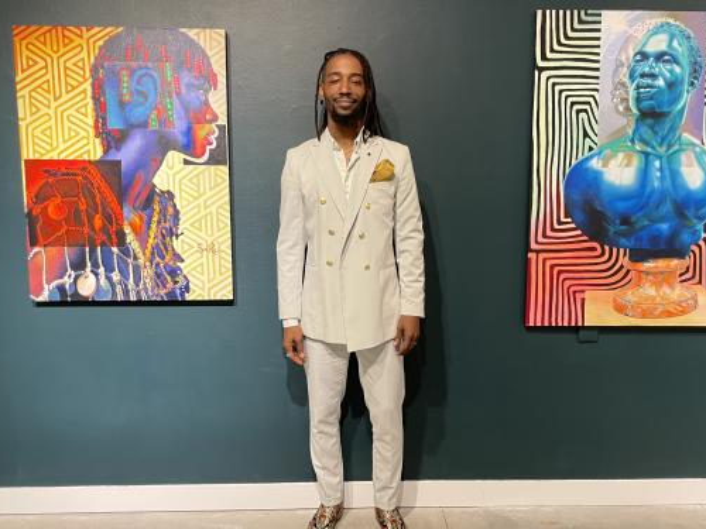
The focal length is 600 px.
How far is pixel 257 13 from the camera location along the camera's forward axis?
2.06 m

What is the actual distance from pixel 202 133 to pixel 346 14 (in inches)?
25.2

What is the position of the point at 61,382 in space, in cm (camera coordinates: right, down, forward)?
(-106, 43, 221)

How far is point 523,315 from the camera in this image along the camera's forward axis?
2188 mm

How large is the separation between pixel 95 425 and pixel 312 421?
0.84 metres

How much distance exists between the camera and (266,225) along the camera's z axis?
2.15m

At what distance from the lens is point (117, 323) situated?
7.17 feet

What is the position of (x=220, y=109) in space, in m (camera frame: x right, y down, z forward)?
(-0.45, -0.53, 2.05)

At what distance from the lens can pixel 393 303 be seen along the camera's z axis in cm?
195

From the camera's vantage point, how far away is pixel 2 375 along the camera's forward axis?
221 cm

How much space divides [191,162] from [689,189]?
5.72 feet

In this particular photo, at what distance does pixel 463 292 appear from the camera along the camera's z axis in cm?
218

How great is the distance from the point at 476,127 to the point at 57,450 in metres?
1.93

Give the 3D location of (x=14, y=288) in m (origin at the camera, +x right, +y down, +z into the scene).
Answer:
(-1.21, 0.09, 2.17)

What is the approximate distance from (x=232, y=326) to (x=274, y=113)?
778 mm

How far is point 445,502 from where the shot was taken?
2255 millimetres

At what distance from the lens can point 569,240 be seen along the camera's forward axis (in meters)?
2.11

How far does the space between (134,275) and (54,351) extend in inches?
16.8
